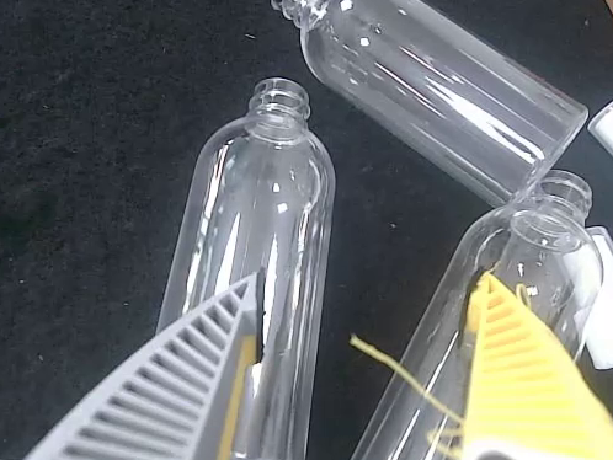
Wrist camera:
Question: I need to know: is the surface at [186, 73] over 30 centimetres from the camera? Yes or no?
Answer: No.

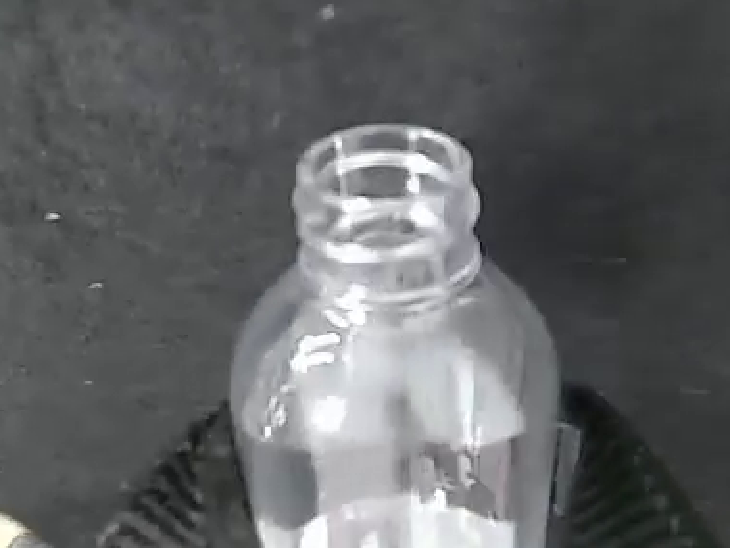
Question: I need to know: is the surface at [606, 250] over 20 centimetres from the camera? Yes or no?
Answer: No.

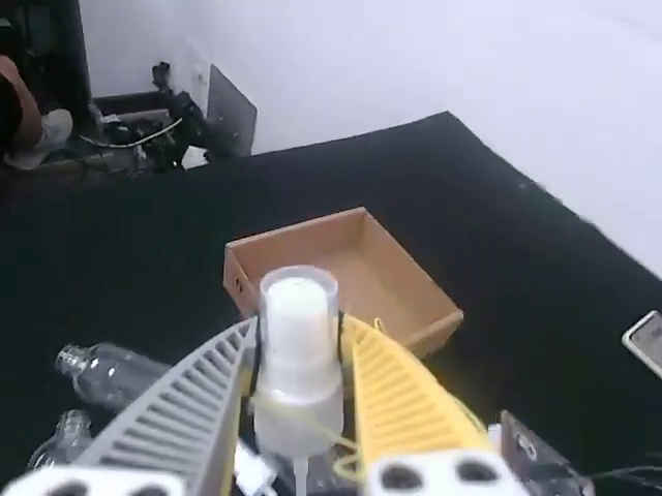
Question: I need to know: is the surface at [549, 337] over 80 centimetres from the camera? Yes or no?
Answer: No.

